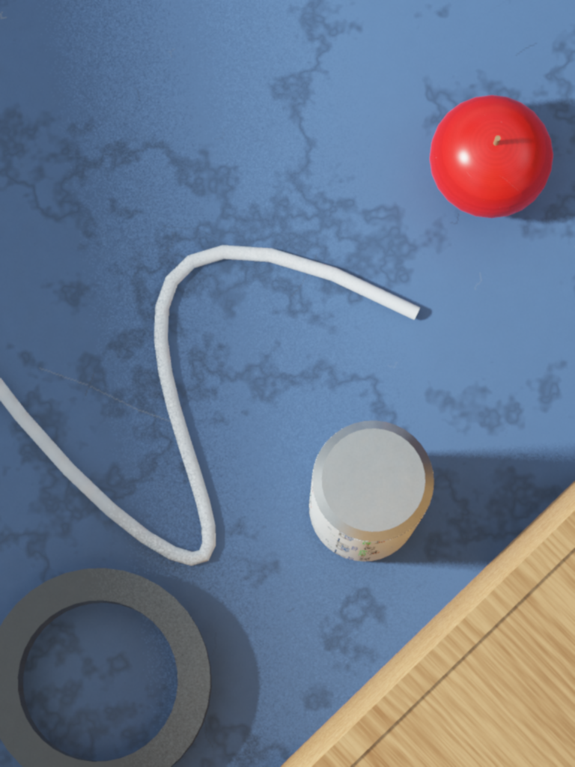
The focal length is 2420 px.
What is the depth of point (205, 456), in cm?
118.6
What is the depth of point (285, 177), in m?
1.21
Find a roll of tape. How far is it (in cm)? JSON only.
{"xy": [110, 592], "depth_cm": 115.2}
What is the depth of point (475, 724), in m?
0.62
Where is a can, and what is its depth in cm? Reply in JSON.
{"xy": [370, 490], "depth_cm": 104.9}
